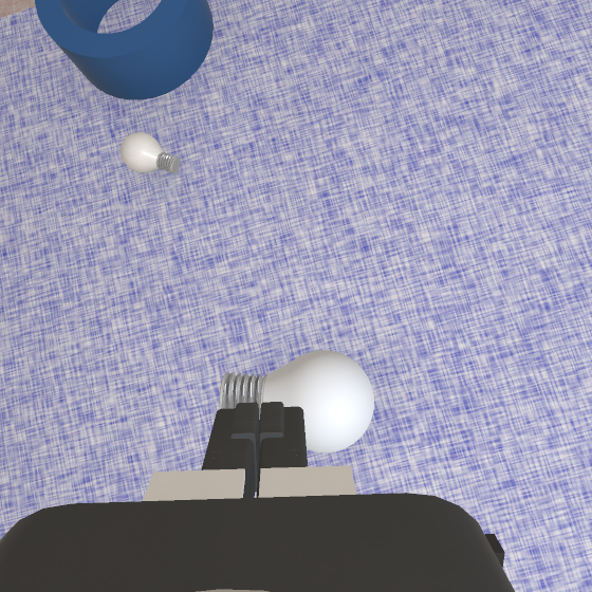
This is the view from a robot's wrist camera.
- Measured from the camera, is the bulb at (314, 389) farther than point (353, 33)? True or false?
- False
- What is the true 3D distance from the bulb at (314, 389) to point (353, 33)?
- 10.3 inches
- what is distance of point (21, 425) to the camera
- 12.3 inches
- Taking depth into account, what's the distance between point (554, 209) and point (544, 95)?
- 3.2 inches
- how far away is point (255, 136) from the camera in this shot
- 13.0 inches
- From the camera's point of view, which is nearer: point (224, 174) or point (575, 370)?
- Point (575, 370)
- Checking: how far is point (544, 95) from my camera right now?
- 12.4 inches
